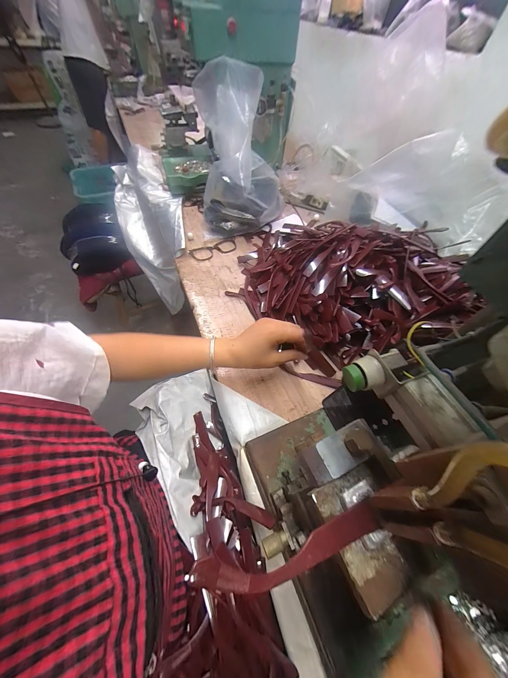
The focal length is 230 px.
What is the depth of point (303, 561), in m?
0.154
